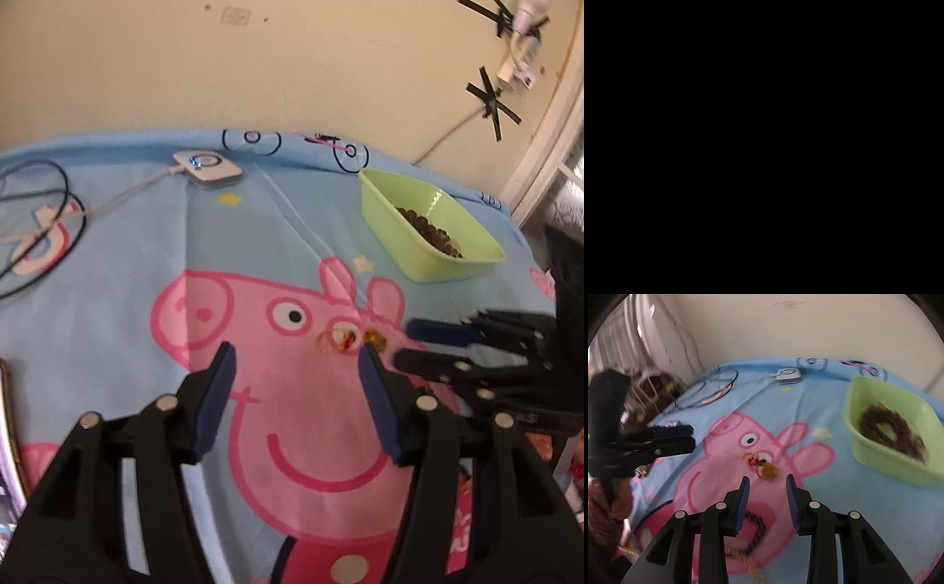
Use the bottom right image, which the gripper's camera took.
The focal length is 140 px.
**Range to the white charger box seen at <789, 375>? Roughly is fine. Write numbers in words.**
Thirty centimetres.

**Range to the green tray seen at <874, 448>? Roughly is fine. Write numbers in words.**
Nine centimetres.

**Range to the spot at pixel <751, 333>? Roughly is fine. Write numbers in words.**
Thirty-three centimetres.

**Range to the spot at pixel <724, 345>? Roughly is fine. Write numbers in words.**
Forty-two centimetres.

